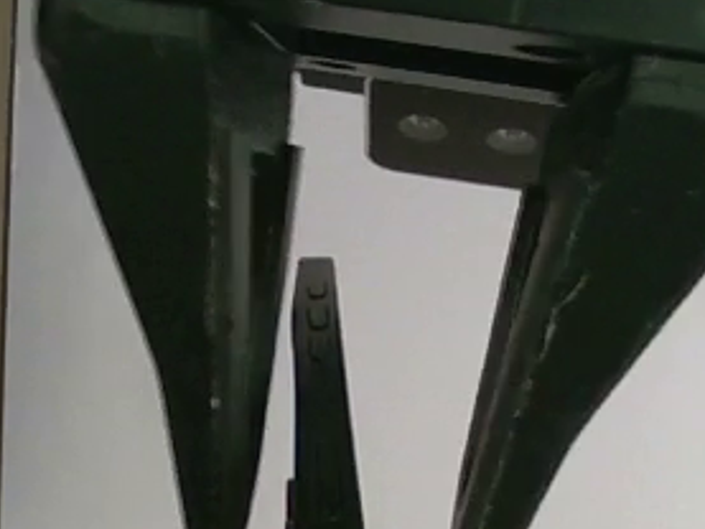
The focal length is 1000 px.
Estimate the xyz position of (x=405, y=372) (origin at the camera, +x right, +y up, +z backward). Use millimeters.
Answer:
(28, -57, -514)

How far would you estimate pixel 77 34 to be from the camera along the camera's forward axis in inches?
4.15

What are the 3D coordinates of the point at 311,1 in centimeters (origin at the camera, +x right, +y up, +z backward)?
(-0.4, 2.6, -10.4)

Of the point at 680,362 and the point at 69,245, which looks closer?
the point at 680,362

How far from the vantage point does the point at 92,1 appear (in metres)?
0.10

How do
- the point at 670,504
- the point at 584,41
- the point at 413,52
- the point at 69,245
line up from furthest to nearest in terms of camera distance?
the point at 69,245, the point at 670,504, the point at 413,52, the point at 584,41

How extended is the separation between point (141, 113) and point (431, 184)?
433 millimetres

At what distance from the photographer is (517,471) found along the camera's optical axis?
12.2 centimetres

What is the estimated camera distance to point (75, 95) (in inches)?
4.25

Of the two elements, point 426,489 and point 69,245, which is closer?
point 426,489

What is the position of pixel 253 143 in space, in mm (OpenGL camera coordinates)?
(-12, 14, -123)

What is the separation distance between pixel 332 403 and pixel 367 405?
1.273 feet

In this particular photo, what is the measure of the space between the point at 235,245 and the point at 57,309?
457 mm

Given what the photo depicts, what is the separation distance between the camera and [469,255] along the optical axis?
0.52m

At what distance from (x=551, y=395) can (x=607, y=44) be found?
40 millimetres

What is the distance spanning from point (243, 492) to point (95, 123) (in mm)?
53

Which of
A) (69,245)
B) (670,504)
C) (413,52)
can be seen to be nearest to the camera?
(413,52)

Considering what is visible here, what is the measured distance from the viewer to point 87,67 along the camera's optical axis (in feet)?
0.35

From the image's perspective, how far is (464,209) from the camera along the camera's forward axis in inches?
20.88

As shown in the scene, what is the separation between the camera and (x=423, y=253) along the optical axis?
52.8cm

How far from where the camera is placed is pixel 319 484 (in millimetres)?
111

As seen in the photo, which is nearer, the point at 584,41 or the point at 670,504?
the point at 584,41
